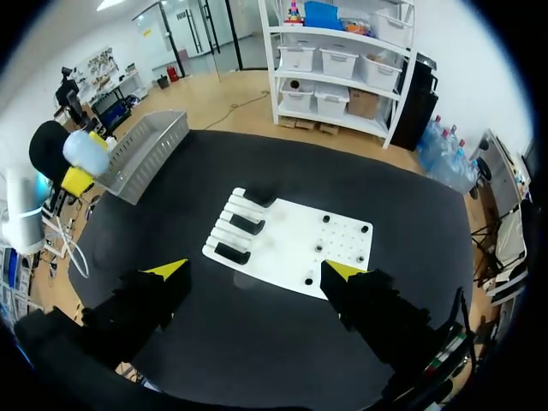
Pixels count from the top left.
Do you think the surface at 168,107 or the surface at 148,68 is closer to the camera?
surface at 168,107
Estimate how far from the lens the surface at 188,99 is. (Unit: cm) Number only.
242
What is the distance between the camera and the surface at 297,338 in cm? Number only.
23
